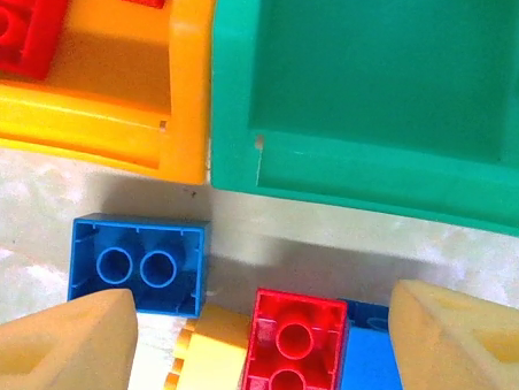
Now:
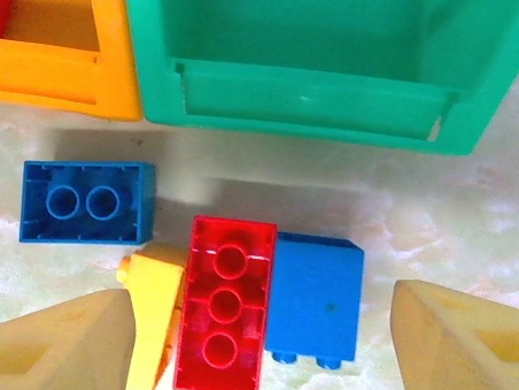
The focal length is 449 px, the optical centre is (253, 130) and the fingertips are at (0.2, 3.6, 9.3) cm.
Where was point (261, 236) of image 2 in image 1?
[328, 314]
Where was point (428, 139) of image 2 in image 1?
out of view
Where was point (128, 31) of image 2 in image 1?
[208, 105]
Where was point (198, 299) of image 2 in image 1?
[258, 377]
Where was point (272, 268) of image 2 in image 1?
[342, 354]
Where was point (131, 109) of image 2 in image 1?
[197, 177]
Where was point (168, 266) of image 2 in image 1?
[230, 347]
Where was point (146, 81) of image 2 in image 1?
[220, 152]
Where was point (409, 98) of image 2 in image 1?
[509, 186]
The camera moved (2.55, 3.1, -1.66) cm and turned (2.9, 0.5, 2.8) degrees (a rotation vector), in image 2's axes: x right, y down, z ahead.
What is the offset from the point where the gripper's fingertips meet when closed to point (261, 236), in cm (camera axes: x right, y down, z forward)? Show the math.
In image 1: (328, 314)
Lens distortion: small
Corrected for the turn = (328, 314) rotated by (-2.9, -0.5, -2.8) degrees = (335, 337)
Shift in y = 337 - 236 = 101 px
Pixels from centre = 337 - 130 = 207 px
Depth = (focal length * move down - pixels from centre * move ahead) / shift = (449 * 3.1 - 207 * (-1.66)) / 101 = (1391.9 - (-343.62)) / 101 = 1735.52 / 101 = 17.2 cm
Right of the camera = (x - centre x) * depth / focal length = (261 - 253) * 17.2 / 449 = 0.3 cm
Down from the camera = (y - centre y) * depth / focal length = (236 - 130) * 17.2 / 449 = 4.1 cm
From the fingertips = (right, down, depth) - fingertips = (0.3, 4.1, 17.2) - (0.2, 3.6, 9.3) = (0.1, 0.5, 7.9) cm
Between the fingers? no
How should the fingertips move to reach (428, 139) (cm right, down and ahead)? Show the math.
In image 1: out of view, so can't triangulate
Depth by eye ~ 16.2 cm
Right of the camera = (x - centre x) * depth / focal length = (428 - 253) * 16.2 / 449 = 6.3 cm
Down from the camera = (y - centre y) * depth / focal length = (139 - 130) * 16.2 / 449 = 0.3 cm
From the fingertips = (right, down, depth) - fingertips = (6.3, 0.3, 16.2) - (0.2, 3.6, 9.3) = (6.1, -3.3, 6.9) cm
Between the fingers? no
